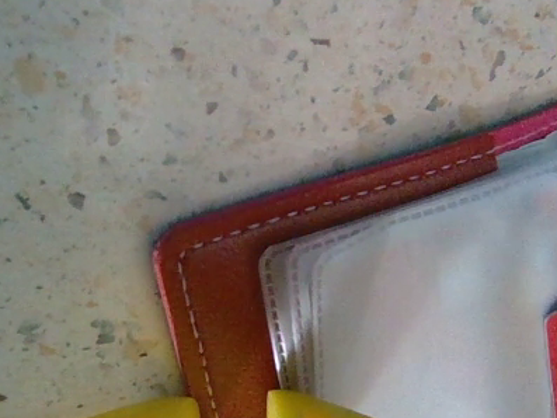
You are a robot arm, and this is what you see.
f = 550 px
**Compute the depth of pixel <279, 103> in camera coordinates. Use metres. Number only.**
0.080

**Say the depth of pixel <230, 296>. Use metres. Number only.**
0.081

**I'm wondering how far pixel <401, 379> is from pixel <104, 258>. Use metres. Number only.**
0.054

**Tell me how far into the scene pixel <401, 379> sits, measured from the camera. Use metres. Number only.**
0.094

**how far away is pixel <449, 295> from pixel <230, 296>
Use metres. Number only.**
0.037

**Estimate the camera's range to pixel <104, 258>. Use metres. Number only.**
0.075

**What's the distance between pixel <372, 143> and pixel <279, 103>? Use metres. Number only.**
0.018

